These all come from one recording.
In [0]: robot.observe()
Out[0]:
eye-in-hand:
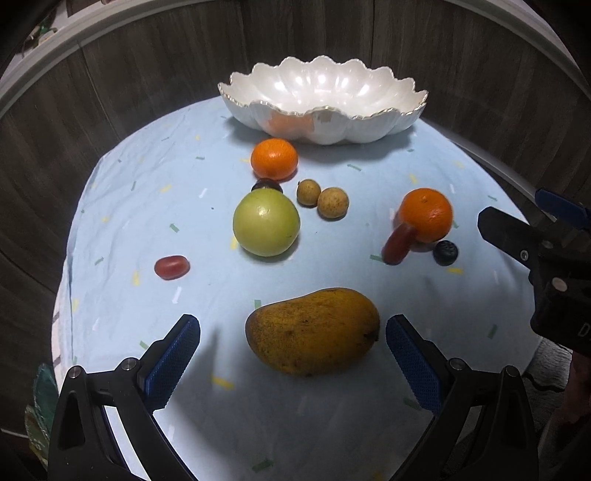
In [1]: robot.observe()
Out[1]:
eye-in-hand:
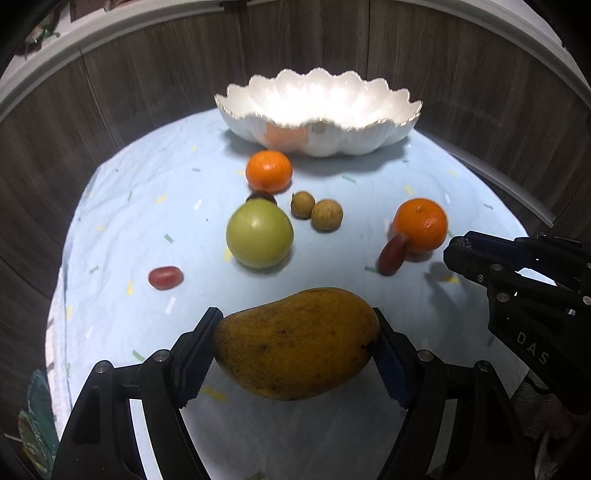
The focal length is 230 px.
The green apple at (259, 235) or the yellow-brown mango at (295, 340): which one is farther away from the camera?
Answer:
green apple
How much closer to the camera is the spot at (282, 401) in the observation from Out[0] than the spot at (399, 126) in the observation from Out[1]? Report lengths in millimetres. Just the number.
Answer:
76
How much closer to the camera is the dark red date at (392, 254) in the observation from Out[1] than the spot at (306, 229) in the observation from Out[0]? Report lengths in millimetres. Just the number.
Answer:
34
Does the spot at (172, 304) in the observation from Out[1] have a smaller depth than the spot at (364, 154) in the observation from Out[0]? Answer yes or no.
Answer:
Yes.
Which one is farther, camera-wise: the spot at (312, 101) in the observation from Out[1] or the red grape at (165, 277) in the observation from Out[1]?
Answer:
spot at (312, 101) in the observation from Out[1]
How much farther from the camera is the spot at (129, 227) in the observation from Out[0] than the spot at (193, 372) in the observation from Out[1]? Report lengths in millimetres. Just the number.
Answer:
127
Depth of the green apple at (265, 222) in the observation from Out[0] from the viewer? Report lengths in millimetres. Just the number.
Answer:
142
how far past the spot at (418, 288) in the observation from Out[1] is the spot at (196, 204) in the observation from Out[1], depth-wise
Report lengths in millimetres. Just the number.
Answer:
68
